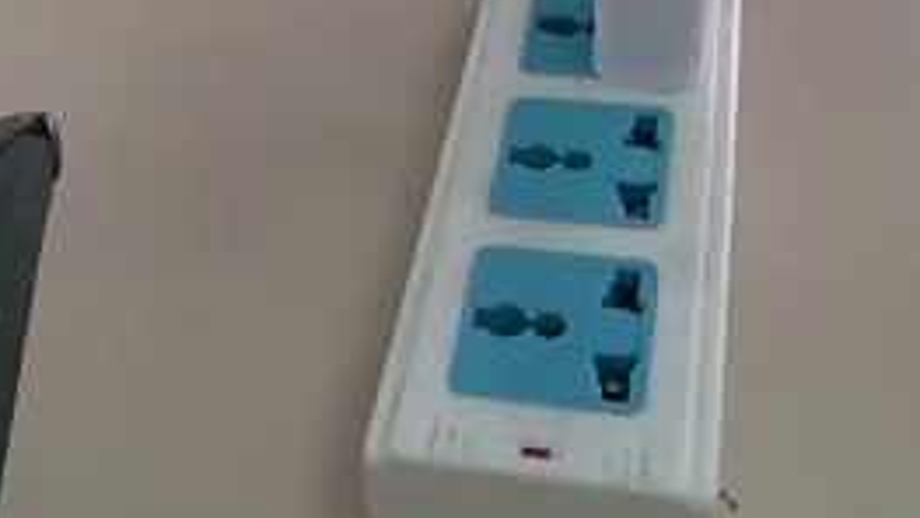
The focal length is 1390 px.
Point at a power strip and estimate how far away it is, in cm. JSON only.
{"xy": [543, 425], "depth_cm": 22.7}
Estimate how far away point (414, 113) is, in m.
0.34
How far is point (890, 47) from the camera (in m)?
0.34
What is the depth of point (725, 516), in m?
0.25
